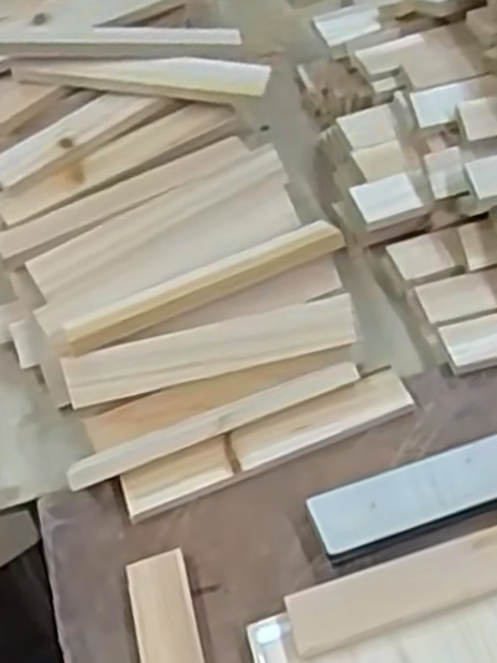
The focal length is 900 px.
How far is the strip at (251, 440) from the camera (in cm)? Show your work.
Opposite edges: (125, 499), (405, 388)
Physical size ≈ 15.7 cm
Size in the image = √((405 − 125)² + (499 − 388)²) = 301 px
Distance = focal length × physical size ÷ size in the image = 900 × 15.7 ÷ 301 = 46.9 cm
